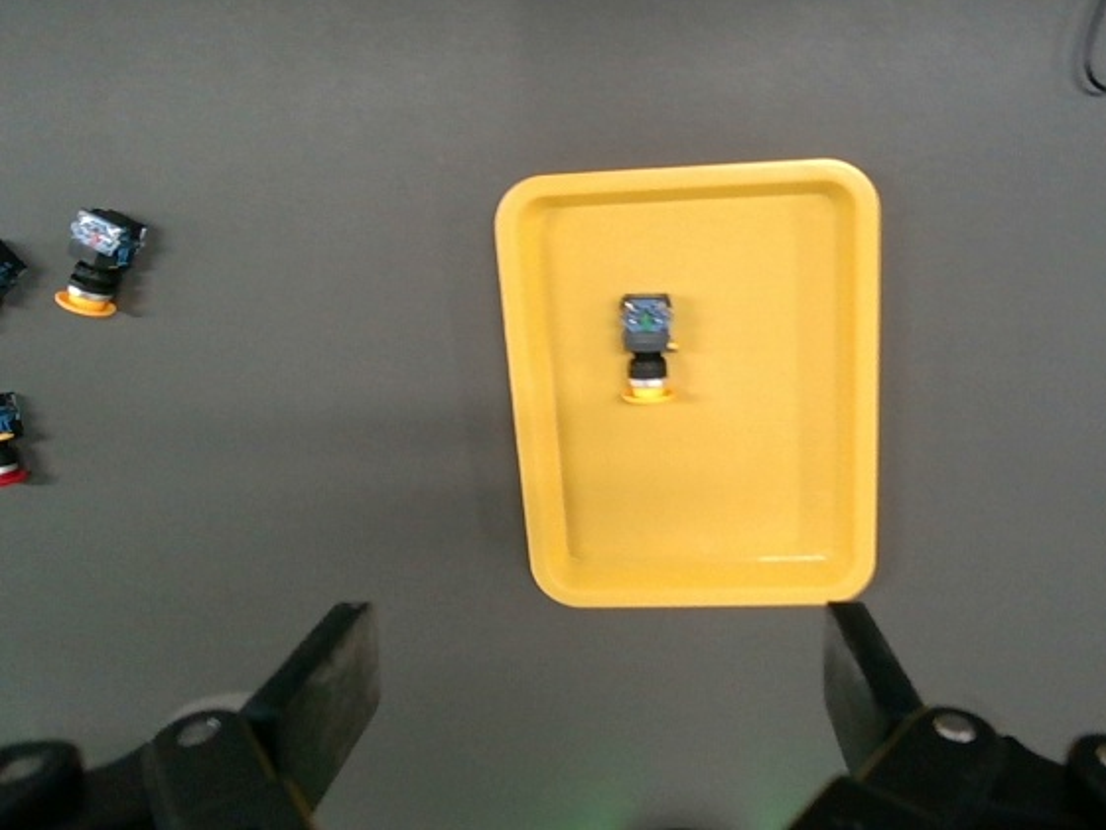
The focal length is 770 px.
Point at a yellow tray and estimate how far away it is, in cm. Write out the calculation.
Location: (730, 493)
Endpoints: (685, 169), (702, 604)
Size in the image = √((702 - 685)² + (604 - 169)²) = 435 px
True size ≈ 33.2 cm
Distance from the camera = focal length · true size / size in the image = 770 · 33.2 / 435 = 58.8 cm
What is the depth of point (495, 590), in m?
0.641
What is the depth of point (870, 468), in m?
0.560
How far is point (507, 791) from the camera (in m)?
0.687
